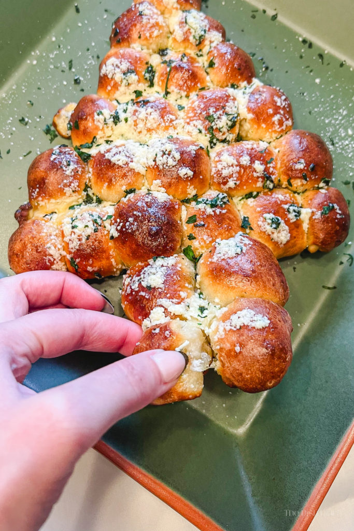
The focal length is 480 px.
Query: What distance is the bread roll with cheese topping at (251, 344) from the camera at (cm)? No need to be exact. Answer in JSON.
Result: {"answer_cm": 25}
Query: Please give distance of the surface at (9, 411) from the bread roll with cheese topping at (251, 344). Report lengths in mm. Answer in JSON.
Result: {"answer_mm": 125}
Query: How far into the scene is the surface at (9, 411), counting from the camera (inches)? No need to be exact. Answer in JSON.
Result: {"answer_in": 7}
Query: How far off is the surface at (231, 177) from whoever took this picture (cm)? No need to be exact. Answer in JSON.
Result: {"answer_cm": 30}
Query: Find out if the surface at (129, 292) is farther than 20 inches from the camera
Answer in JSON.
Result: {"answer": false}
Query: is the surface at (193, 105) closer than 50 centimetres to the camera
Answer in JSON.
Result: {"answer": true}
